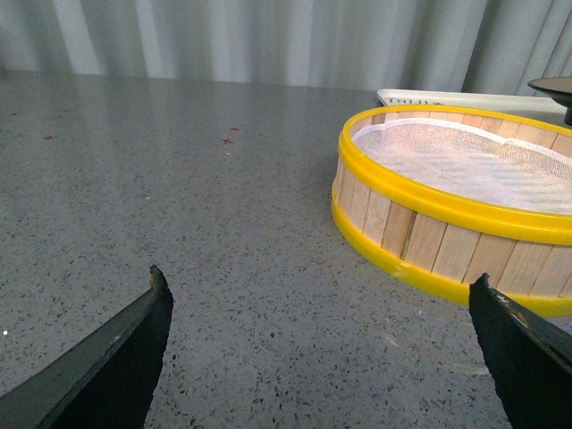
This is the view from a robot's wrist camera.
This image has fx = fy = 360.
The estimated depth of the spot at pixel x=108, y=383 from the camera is 0.070 metres.
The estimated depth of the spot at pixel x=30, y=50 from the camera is 0.716 metres.
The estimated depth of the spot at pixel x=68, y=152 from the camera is 0.388 metres.
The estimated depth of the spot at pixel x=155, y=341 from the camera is 0.088 metres.
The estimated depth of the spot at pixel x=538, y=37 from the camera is 0.652 metres.
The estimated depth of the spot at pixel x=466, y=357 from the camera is 0.186 metres.
